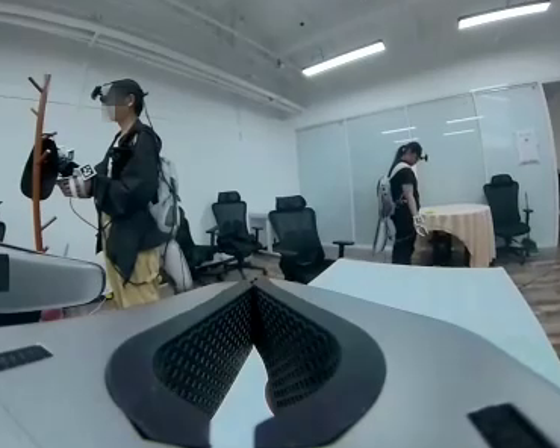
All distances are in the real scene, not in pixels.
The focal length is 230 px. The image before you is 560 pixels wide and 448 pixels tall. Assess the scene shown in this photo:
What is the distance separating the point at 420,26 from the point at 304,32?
1.769m

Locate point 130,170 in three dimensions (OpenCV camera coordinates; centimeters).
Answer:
(-68.4, -21.9, 90.4)

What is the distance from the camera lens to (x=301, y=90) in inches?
151.47

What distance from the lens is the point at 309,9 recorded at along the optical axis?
84.71 inches

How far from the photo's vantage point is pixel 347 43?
276.8 cm

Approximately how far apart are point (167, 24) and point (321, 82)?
9.124 ft

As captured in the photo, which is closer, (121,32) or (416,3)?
(121,32)

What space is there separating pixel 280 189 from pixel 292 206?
1736 mm

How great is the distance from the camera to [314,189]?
13.391 ft

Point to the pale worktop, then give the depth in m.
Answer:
[432, 292], 0.775 m

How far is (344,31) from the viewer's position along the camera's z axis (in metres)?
2.398

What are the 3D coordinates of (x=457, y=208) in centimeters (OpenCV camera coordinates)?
(216.8, -8.8, 246.4)

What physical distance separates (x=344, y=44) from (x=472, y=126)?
2281 mm

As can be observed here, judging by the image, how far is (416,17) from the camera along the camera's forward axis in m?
2.089

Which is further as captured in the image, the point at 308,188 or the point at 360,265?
the point at 308,188

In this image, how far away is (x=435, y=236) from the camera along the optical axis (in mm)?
2682

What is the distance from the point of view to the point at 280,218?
2.223 metres

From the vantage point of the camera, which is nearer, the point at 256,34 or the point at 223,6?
the point at 223,6
